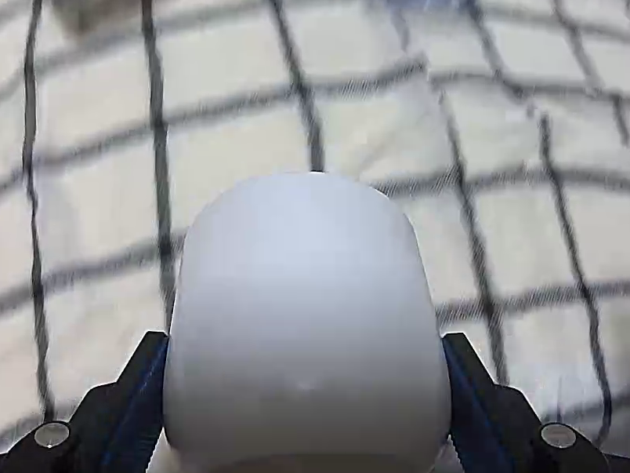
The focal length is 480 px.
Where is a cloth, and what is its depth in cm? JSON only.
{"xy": [620, 229], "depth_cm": 18.9}
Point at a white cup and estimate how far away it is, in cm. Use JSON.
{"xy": [307, 381], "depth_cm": 8.2}
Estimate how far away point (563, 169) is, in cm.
19.4
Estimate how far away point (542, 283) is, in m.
0.18
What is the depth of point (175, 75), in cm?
19.8
